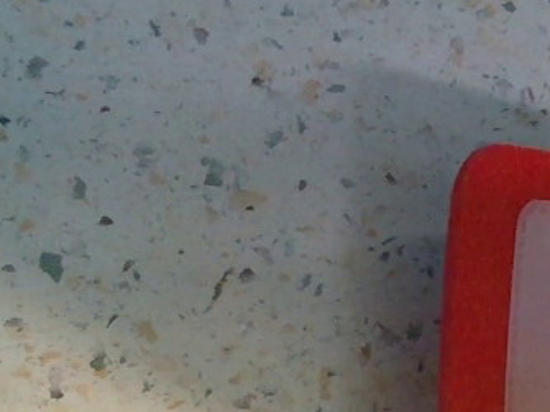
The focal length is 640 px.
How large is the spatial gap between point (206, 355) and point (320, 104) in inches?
1.67

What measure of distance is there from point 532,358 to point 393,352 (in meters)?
0.02

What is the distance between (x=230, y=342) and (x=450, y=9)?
0.06m

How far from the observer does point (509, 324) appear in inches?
3.71

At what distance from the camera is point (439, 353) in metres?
0.10

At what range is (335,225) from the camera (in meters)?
0.10

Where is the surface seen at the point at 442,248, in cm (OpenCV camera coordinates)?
(2.7, 0.7, 10.1)

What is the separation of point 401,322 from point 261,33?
5.0 cm

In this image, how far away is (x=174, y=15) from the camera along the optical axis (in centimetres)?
9.7

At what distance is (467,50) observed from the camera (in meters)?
0.10

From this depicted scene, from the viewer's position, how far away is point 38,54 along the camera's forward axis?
0.311 feet

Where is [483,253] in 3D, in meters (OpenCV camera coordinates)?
(0.030, 0.007, 0.092)

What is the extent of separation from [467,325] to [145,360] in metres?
0.05

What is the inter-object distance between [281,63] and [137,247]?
0.04 m

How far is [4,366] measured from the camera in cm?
9.3

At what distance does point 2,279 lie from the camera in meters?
0.09

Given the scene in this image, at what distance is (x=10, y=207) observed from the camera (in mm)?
94

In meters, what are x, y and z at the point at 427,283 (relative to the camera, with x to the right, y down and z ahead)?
(0.024, 0.012, 0.101)
